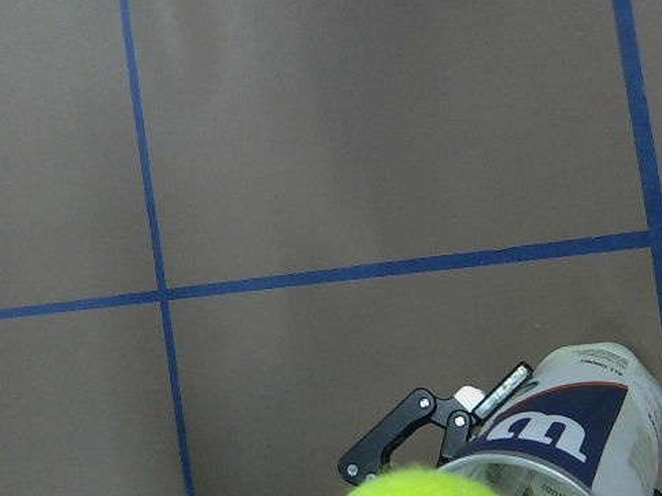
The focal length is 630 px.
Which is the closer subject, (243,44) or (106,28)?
(243,44)

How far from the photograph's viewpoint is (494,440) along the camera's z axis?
224 millimetres

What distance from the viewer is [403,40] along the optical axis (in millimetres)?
430

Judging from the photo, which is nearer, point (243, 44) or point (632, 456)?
point (632, 456)

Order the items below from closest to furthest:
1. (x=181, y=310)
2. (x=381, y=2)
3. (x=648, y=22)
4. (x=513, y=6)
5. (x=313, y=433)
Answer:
(x=648, y=22) → (x=513, y=6) → (x=381, y=2) → (x=313, y=433) → (x=181, y=310)

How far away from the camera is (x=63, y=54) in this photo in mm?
614

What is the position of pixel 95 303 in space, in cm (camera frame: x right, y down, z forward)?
(-22.3, 5.3, 61.5)

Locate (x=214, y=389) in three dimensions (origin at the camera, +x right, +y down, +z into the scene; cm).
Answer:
(-9.8, 12.0, 54.2)

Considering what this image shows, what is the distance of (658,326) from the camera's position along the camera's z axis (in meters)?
0.357

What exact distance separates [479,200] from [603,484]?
0.769 ft

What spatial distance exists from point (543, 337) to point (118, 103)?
418mm

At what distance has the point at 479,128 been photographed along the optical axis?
0.406 m

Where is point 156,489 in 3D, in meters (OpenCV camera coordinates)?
(-0.159, 0.221, 0.587)

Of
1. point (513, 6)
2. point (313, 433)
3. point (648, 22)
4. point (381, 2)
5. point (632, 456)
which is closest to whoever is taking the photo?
point (632, 456)

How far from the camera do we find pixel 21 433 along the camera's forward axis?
27.19 inches

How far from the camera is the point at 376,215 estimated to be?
450mm

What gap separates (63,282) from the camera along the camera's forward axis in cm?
63.7

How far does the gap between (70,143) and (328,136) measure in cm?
28.7

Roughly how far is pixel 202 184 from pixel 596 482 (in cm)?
40.7

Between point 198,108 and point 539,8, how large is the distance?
282 mm

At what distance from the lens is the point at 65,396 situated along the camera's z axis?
0.648 meters

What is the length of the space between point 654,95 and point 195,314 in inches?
15.24

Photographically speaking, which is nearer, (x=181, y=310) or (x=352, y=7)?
(x=352, y=7)
